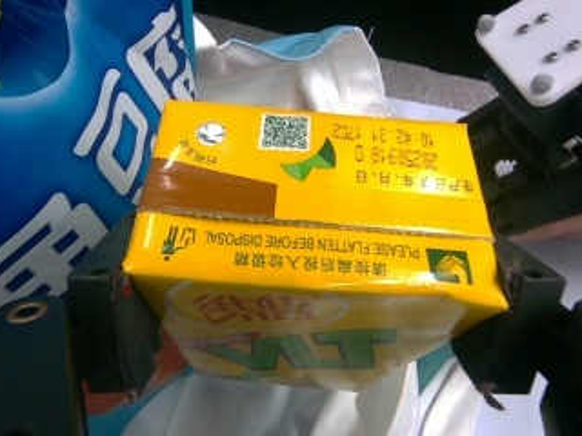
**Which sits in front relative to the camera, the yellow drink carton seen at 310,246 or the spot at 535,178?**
Going with the yellow drink carton seen at 310,246.

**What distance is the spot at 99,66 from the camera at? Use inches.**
The camera is 4.0 in from the spot at 99,66.

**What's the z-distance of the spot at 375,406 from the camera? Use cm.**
16.4 cm from the camera.

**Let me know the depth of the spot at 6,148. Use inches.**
About 2.9 in from the camera.

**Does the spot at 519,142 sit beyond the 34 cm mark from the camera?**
No

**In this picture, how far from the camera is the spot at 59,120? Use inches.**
Roughly 3.4 in.

